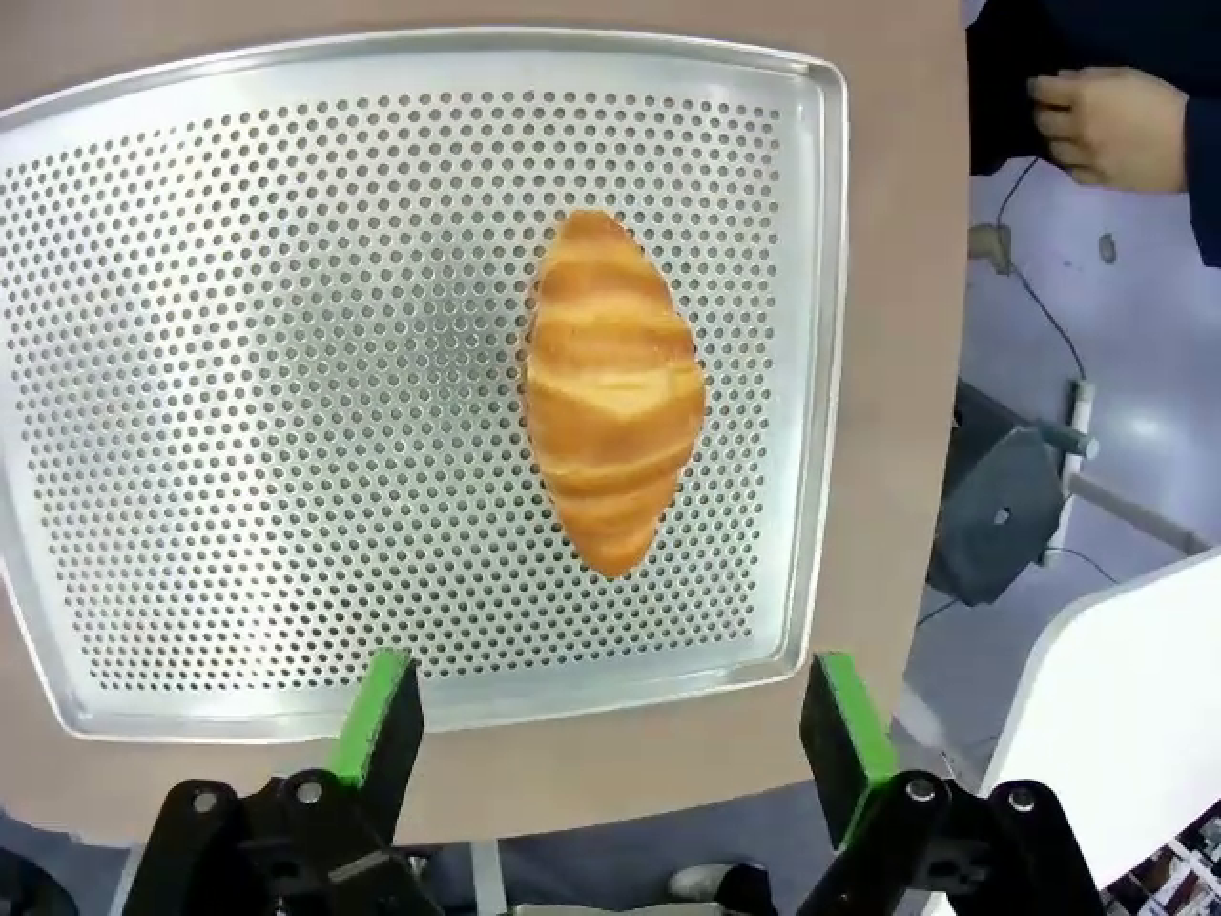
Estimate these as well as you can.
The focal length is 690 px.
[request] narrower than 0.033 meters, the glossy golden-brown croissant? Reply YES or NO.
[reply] NO
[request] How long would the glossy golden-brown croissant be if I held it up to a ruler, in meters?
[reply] 0.142 meters
